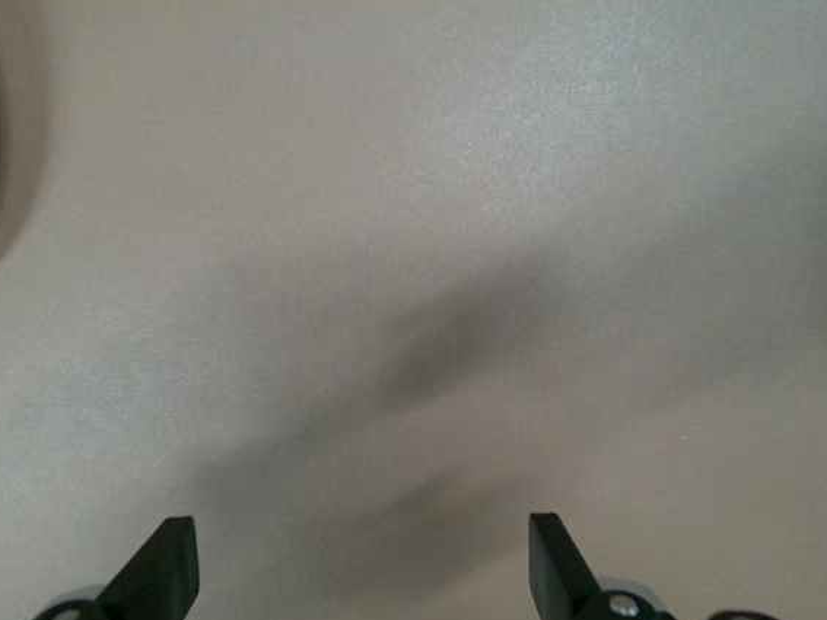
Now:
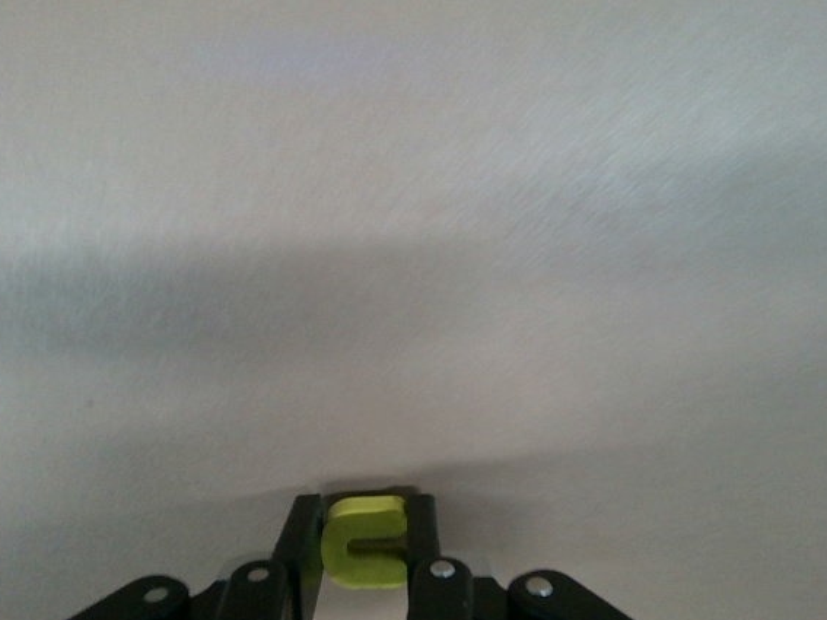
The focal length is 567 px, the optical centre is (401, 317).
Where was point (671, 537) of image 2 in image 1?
[384, 618]
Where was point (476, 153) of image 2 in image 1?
[141, 439]
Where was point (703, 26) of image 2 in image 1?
[229, 310]
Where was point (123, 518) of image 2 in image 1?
out of view
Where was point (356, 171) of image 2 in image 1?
[82, 476]
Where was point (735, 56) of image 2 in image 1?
[257, 318]
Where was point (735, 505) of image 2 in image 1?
[414, 584]
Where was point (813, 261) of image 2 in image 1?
[376, 417]
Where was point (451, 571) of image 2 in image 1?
on the gripper
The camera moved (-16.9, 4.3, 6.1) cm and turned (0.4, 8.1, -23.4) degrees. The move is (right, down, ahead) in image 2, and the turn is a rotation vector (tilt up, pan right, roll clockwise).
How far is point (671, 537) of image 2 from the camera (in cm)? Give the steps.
Match in image 1: (384, 618)
Lens distortion: small
With the camera's turn undone = (384, 618) rotated by (-0.4, -8.1, 23.4) degrees = (181, 583)
Disparity in x = 181 - 671 = -490 px
Pixels from centre = 181 - 401 = -220 px
Depth = (focal length * move right - pixels from centre * move ahead) / disparity = (567 * (-16.9) - (-220) * 6.1) / (-490) = (-9582.3 - (-1342)) / (-490) = -8240.3 / (-490) = 16.8 cm
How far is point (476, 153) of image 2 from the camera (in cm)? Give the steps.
Match in image 1: (141, 439)
Lens distortion: small
With the camera's turn undone = (141, 439) rotated by (-0.4, -8.1, 23.4) degrees = (7, 313)
Disparity in x = 7 - 476 = -469 px
Pixels from centre = 7 - 401 = -394 px
Depth = (focal length * move right - pixels from centre * move ahead) / disparity = (567 * (-16.9) - (-394) * 6.1) / (-469) = (-9582.3 - (-2403.4)) / (-469) = -7178.9 / (-469) = 15.3 cm
